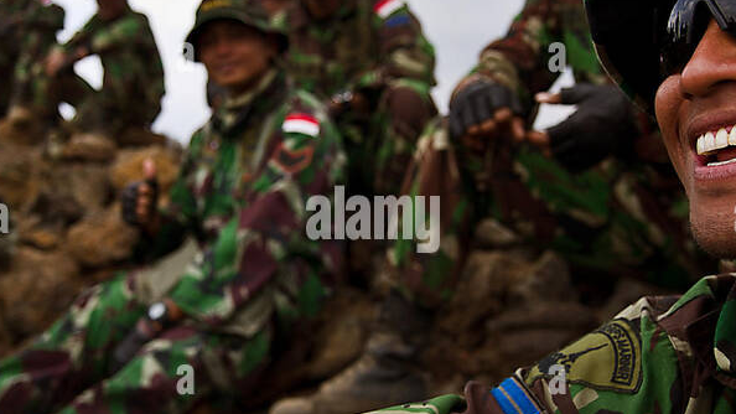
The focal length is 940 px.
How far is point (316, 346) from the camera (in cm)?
223.2
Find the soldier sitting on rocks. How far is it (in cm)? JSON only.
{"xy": [496, 109], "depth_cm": 161.5}
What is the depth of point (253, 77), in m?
2.228
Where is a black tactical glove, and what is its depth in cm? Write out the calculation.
Location: (592, 127)
Edge pixels: (561, 164), (621, 89)
Size in pixels = √((621 − 561)² + (164 − 89)²) = 96 px
Actual size ≈ 15.8 cm
Depth = focal length × actual size / size in pixels = 940 × 15.8 / 96 = 154.7 cm
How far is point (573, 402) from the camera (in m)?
0.899
